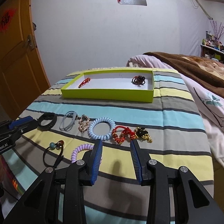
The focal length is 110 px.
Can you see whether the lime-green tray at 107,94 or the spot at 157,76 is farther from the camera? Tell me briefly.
The spot at 157,76.
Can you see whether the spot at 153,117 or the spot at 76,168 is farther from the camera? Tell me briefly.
The spot at 153,117.
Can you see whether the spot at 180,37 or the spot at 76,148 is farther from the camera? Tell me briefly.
The spot at 180,37.
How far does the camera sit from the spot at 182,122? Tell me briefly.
About 0.174 metres from the camera.
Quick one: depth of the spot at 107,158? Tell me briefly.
The camera is 0.152 metres from the spot at 107,158.
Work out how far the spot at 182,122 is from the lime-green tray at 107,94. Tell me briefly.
The distance is about 0.183 metres.
